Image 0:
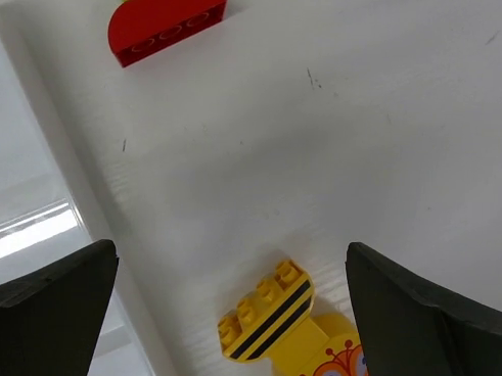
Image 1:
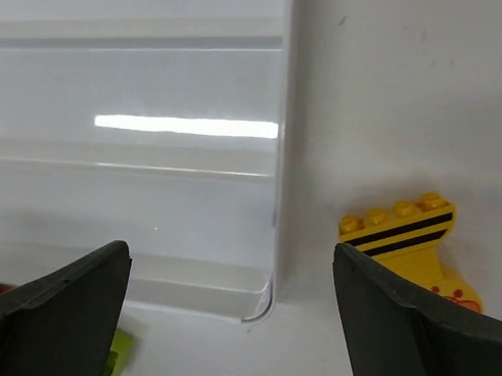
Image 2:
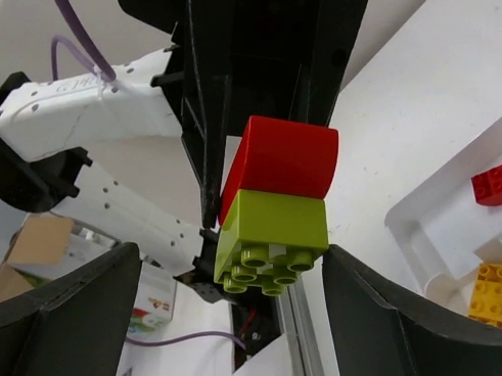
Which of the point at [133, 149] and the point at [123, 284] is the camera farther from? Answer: The point at [133, 149]
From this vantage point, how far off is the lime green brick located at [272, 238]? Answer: 0.130 m
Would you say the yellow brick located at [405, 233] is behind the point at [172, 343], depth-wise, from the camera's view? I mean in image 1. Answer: No
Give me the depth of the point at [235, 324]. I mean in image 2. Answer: 0.651 m
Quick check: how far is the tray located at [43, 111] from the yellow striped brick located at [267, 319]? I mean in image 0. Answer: 0.163 m
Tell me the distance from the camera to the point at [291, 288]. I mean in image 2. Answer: 0.585 m
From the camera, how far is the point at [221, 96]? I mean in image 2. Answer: 0.179 m
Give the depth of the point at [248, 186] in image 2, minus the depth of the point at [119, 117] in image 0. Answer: -0.088 m
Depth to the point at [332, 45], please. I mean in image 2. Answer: 0.186 m
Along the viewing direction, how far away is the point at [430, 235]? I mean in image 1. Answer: 0.216 m
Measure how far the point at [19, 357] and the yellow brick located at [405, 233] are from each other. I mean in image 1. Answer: 0.192 m
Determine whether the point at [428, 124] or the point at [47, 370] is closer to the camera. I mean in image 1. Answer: The point at [47, 370]
